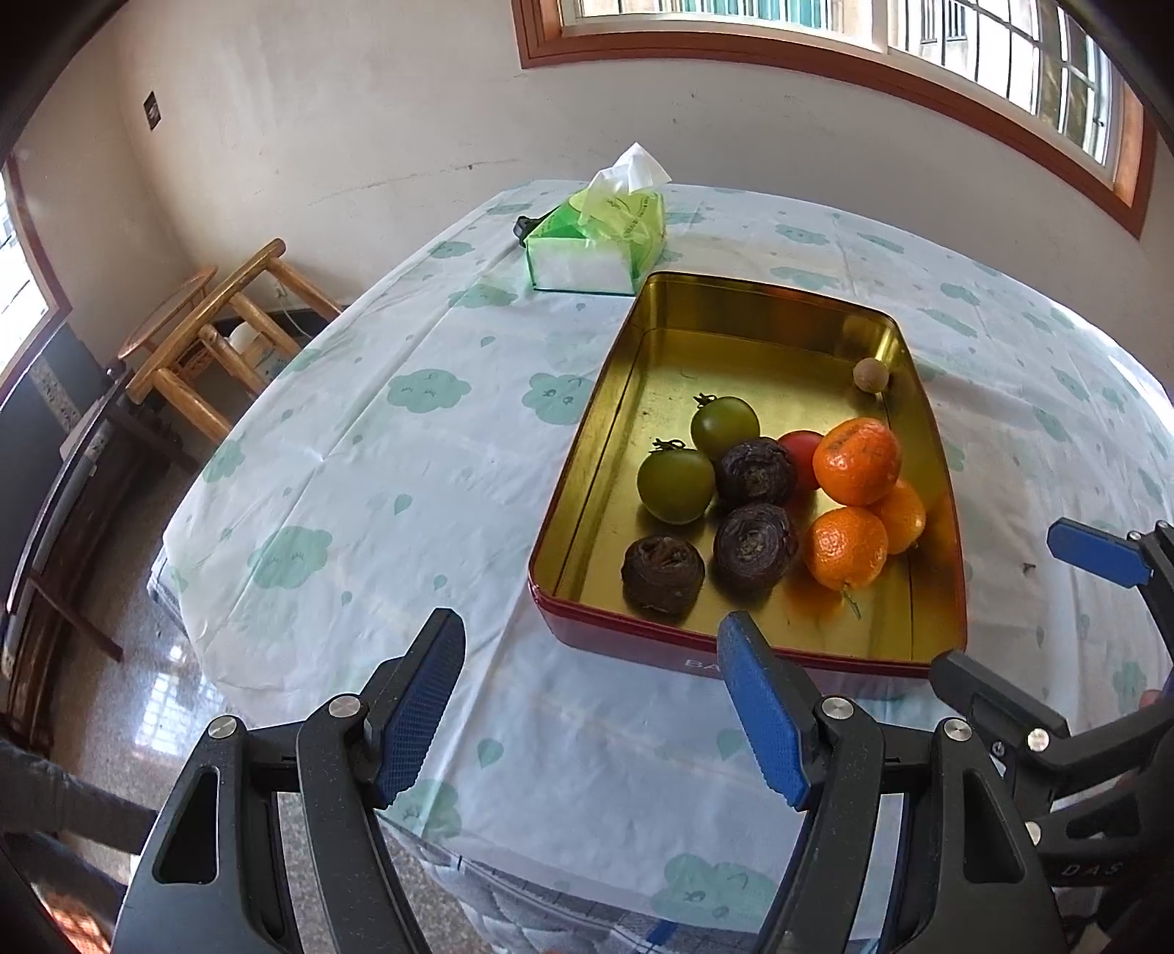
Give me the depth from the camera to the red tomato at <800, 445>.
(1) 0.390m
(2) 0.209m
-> (2)
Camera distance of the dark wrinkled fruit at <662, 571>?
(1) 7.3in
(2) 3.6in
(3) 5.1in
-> (1)
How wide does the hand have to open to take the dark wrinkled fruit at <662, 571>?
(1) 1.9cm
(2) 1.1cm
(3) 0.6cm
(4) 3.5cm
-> (4)
